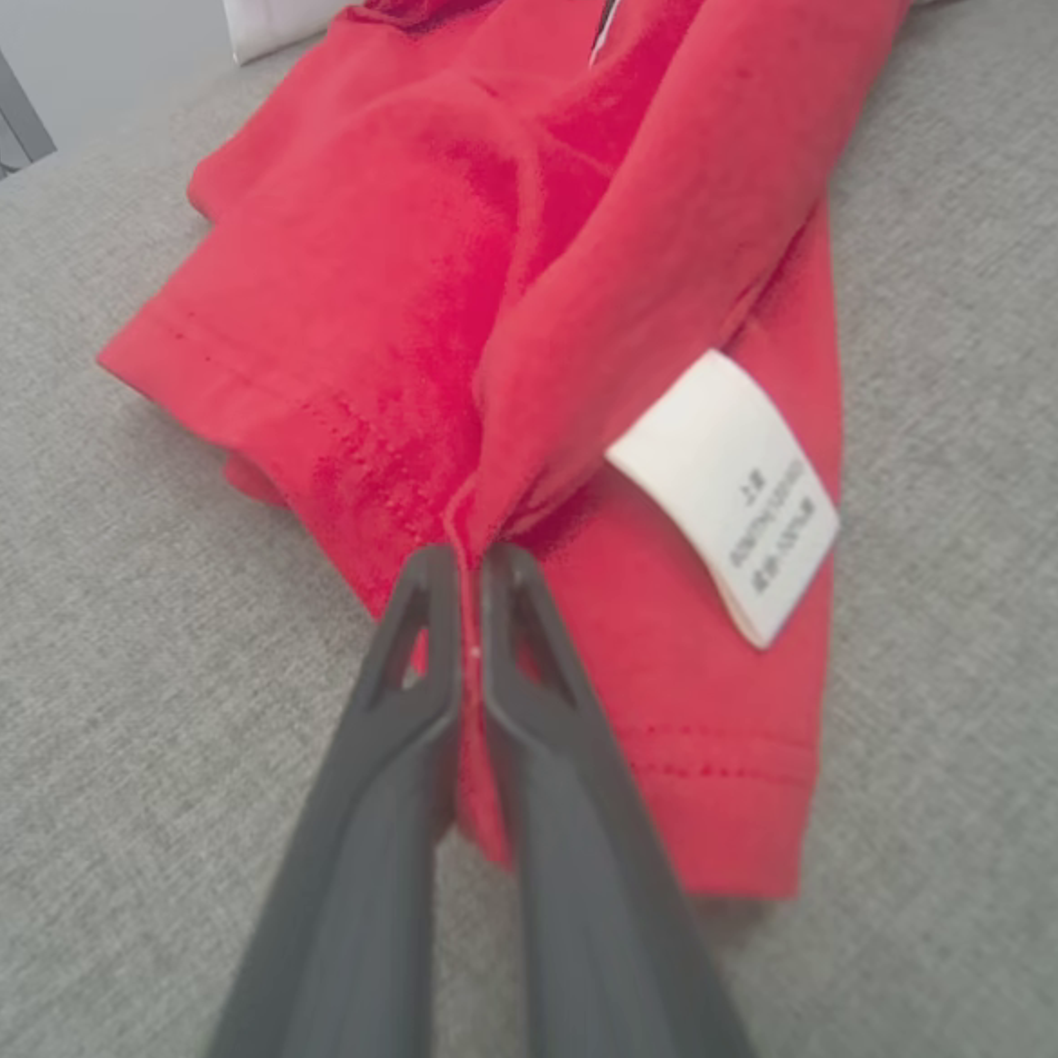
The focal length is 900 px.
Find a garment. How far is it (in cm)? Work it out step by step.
Pixel: (487, 236)
Opposite edges: (210, 229), (838, 355)
Span in pixels = √((838 - 210)² + (355 - 229)²) = 641 px
Real span ≈ 11.7 cm
Distance = focal length · real span / span in pixels = 900 · 11.7 / 641 = 16.4 cm
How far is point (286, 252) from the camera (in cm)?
16.0
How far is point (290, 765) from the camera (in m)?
0.127
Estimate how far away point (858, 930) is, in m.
0.103
